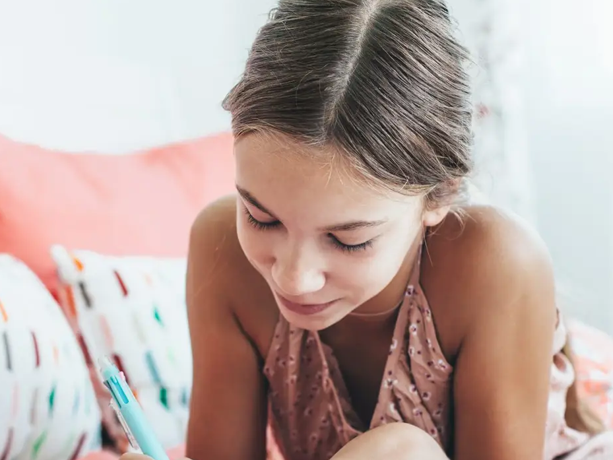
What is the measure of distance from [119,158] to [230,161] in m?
0.23

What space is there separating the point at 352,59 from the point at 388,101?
0.16ft

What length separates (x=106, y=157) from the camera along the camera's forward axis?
6.28 ft

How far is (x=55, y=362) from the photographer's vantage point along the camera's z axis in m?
1.41

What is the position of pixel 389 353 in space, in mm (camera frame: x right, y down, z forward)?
(88, 132, 1217)

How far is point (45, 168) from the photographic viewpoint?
1768 mm

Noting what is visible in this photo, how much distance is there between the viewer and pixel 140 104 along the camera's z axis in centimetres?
237

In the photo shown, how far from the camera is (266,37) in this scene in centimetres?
103

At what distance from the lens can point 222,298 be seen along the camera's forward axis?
1204mm

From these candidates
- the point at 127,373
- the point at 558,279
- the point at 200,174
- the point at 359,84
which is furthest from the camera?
the point at 558,279

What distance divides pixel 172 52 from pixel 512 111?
0.80m

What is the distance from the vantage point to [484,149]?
252 cm

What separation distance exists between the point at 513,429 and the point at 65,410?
1.91 ft

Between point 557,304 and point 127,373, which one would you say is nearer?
point 557,304

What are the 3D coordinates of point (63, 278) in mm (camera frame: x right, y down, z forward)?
(-346, 69, 1594)

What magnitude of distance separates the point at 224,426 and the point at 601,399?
720 mm

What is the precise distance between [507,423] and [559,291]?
0.42 meters

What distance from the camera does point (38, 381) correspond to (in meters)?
1.37

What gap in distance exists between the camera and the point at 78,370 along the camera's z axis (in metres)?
1.47

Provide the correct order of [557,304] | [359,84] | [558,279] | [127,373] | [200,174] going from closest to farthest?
[359,84]
[557,304]
[127,373]
[200,174]
[558,279]

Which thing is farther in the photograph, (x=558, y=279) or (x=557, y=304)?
(x=558, y=279)

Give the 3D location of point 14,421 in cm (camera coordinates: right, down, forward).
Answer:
(-35, 23, 133)

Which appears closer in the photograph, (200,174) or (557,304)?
(557,304)
